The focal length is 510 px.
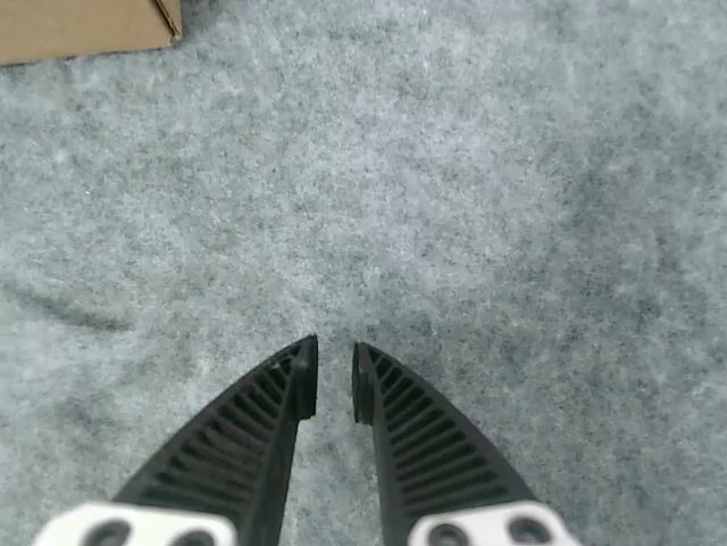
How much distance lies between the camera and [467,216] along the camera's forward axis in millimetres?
151

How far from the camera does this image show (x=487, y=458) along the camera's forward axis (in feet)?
0.290

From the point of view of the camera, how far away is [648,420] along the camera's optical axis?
5.49 inches

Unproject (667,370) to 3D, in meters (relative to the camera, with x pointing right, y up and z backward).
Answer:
(0.084, -0.027, -0.142)

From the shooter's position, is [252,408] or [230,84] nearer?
[252,408]

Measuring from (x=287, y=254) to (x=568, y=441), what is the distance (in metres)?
0.093

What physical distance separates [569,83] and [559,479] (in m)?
0.114

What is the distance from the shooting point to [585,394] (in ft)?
0.463

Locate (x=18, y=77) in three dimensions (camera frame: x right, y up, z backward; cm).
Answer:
(-10.8, 6.1, -16.3)

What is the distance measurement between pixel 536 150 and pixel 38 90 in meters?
0.156

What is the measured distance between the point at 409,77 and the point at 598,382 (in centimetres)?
10.4

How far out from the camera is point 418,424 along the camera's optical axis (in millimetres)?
100

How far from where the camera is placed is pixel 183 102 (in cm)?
16.0

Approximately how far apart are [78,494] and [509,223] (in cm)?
14.2

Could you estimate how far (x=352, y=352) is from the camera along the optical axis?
145mm

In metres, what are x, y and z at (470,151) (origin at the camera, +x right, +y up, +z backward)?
(0.033, 0.036, -0.154)

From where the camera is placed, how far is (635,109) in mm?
154

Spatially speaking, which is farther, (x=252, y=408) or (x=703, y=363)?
(x=703, y=363)

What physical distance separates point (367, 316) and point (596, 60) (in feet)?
0.344

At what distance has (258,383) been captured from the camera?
0.367 ft
